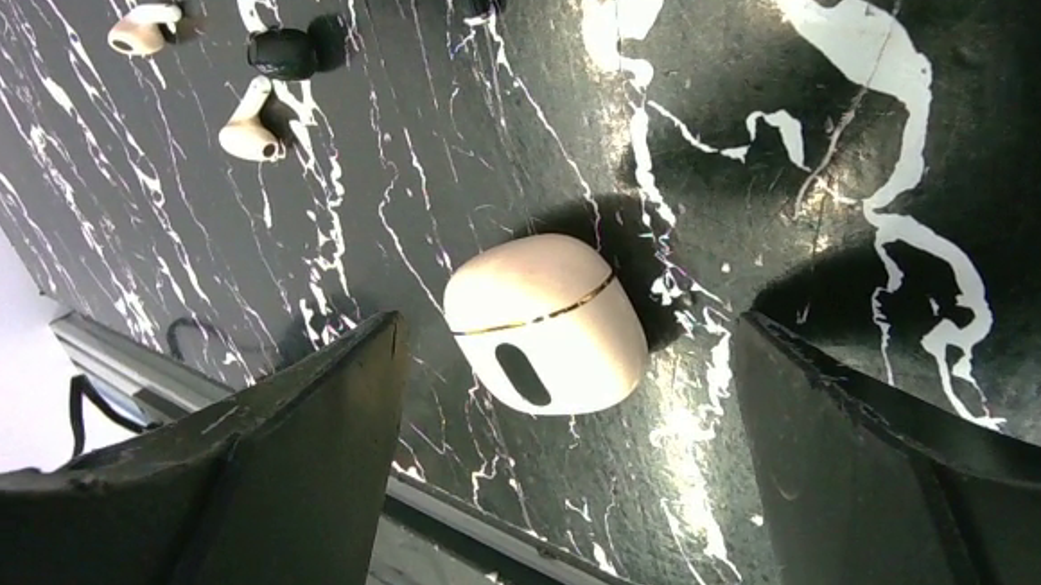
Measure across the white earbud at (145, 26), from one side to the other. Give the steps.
Physical size ≈ 1.7 cm
Opposite edges: (145, 4), (145, 54)
Size in the image = 54 − 4 = 50 px
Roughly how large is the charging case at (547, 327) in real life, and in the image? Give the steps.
Physical size ≈ 4.5 cm
Opposite edges: (503, 244), (592, 412)
Size in the image = √((592 − 503)² + (412 − 244)²) = 190 px
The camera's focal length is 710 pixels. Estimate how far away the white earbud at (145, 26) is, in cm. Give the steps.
Depth = focal length × physical size ÷ size in the image = 710 × 1.7 ÷ 50 = 24.1 cm
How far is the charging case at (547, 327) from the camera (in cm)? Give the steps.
Depth = focal length × physical size ÷ size in the image = 710 × 4.5 ÷ 190 = 16.8 cm
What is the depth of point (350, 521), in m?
0.112
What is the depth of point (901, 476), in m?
0.072
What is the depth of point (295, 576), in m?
0.091
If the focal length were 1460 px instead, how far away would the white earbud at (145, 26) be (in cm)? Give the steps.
Depth = focal length × physical size ÷ size in the image = 1460 × 1.7 ÷ 50 = 49.6 cm
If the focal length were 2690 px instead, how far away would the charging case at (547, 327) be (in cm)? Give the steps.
Depth = focal length × physical size ÷ size in the image = 2690 × 4.5 ÷ 190 = 63.7 cm
